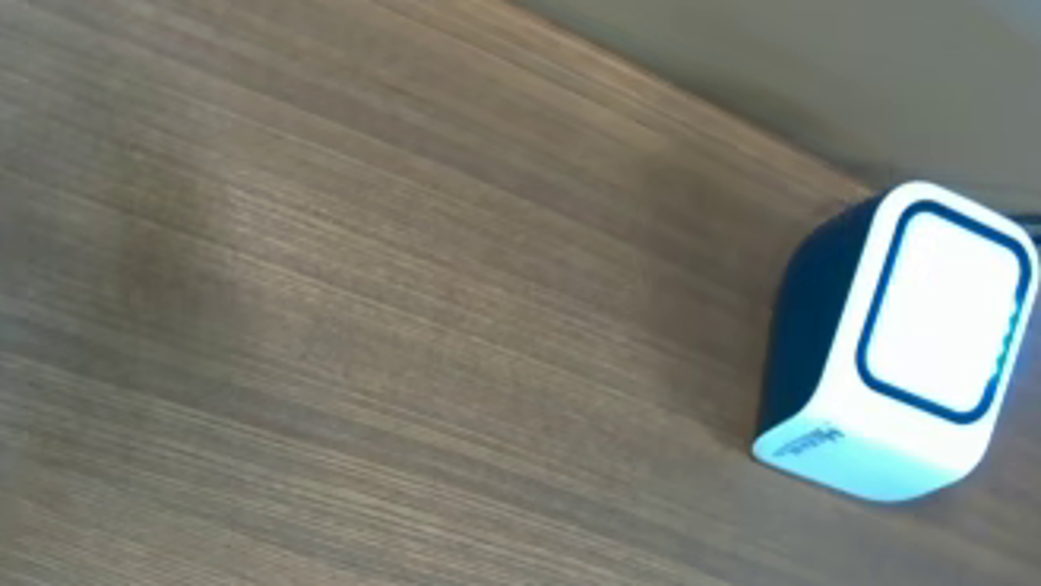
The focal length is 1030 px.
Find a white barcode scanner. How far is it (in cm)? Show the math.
Position in the image: (909, 296)
Opposite edges: (845, 493), (941, 188)
Apparent span = √((941 - 845)² + (493 - 188)²) = 320 px
Physical span ≈ 14.1 cm
Depth = focal length × physical span / apparent span = 1030 × 14.1 / 320 = 45.4 cm
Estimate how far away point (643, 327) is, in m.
0.471
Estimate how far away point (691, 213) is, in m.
0.498
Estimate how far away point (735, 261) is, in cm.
49.9
